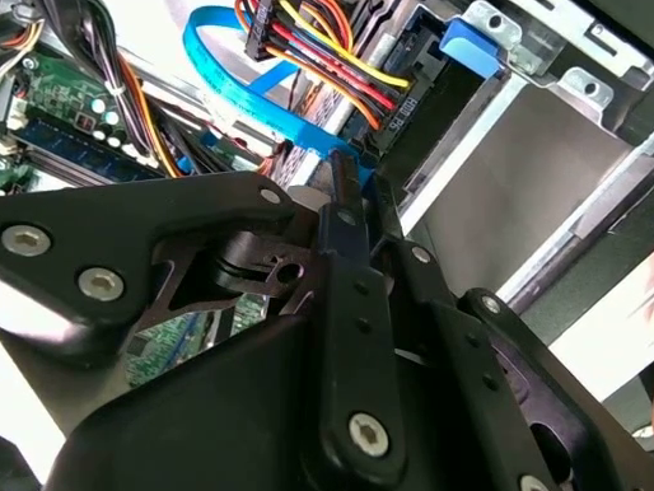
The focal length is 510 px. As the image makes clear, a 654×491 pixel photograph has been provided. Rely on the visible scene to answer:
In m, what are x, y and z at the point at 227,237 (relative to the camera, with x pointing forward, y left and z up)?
(0.107, 0.021, 0.002)

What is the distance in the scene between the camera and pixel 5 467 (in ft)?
1.030

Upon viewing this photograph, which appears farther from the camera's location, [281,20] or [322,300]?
[281,20]

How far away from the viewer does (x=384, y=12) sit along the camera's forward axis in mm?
181

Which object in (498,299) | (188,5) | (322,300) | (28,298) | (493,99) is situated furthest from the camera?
(188,5)

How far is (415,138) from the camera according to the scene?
0.523 feet

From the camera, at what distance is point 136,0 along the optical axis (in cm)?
27.5

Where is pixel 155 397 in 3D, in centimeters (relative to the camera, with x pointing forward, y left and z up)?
(6.7, 2.3, -2.0)

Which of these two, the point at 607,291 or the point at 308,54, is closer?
the point at 308,54

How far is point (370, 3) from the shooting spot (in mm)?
194

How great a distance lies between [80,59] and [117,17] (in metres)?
0.080

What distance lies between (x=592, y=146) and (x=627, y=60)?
0.207ft

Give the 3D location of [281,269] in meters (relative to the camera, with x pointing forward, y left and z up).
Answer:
(0.118, 0.011, -0.005)

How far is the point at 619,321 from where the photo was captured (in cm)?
40.8

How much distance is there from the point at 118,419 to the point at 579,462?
8.1 centimetres

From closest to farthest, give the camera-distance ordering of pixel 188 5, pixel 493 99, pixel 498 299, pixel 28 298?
pixel 28 298 → pixel 498 299 → pixel 493 99 → pixel 188 5

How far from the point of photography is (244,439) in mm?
67

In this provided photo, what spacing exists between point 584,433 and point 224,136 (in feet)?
0.730

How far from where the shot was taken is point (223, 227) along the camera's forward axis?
0.102 meters

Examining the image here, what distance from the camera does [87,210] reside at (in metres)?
0.083

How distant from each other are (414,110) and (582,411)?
8.8 centimetres

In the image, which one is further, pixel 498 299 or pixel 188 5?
pixel 188 5
